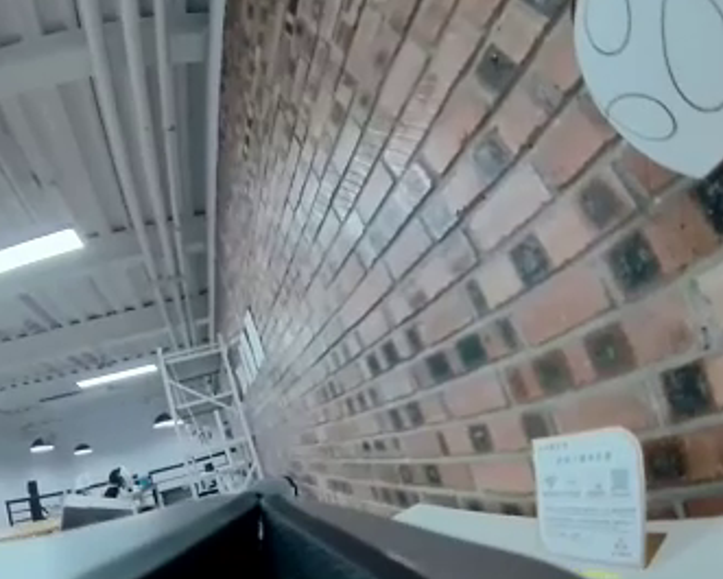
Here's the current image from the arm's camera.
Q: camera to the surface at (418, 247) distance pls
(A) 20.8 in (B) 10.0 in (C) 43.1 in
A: A
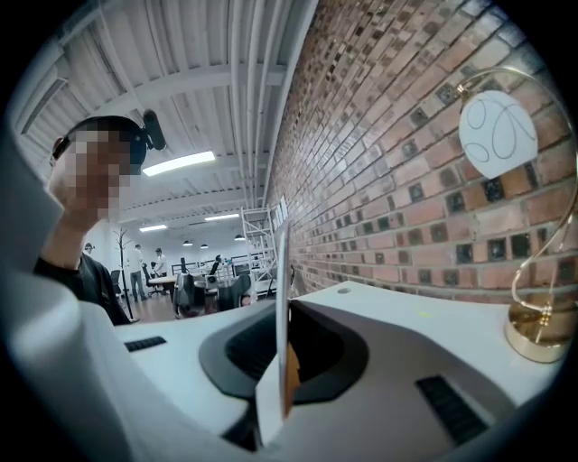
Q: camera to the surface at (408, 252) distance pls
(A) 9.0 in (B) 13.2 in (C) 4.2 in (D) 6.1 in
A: B
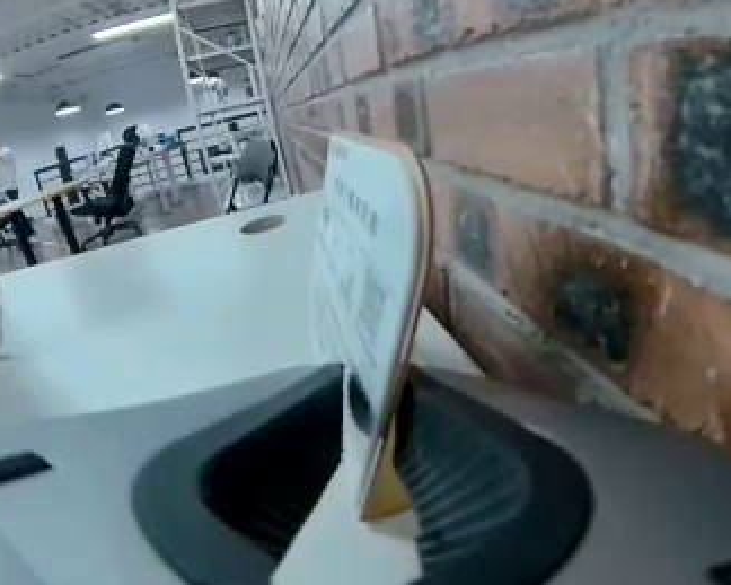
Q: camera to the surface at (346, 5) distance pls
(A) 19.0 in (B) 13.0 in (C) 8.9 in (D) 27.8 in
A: C
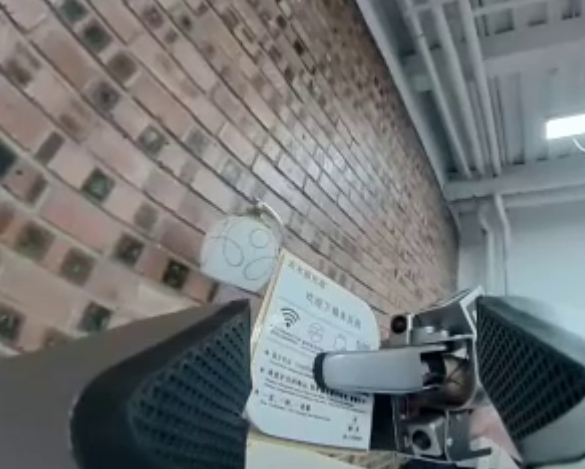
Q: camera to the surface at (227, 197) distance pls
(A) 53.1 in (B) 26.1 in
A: B
